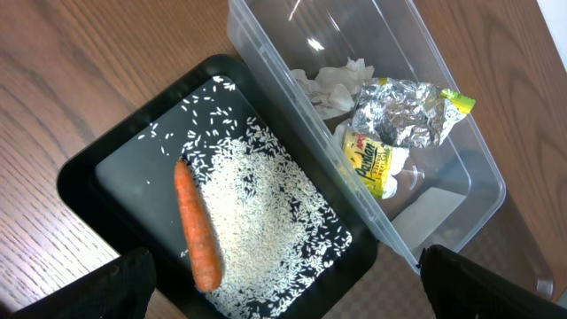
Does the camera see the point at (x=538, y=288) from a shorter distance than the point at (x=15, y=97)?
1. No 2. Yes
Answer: 1. No
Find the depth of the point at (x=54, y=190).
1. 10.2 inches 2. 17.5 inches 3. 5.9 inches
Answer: 1. 10.2 inches
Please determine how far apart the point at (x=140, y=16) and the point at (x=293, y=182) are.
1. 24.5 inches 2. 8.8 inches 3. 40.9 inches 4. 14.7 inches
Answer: 2. 8.8 inches
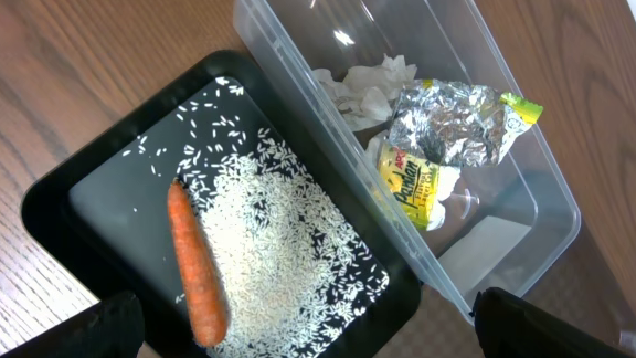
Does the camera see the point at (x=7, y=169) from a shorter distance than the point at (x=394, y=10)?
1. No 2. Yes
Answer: 2. Yes
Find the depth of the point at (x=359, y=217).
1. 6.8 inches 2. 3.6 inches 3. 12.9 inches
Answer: 3. 12.9 inches
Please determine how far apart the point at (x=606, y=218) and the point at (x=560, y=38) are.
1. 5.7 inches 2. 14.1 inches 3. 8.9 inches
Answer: 3. 8.9 inches
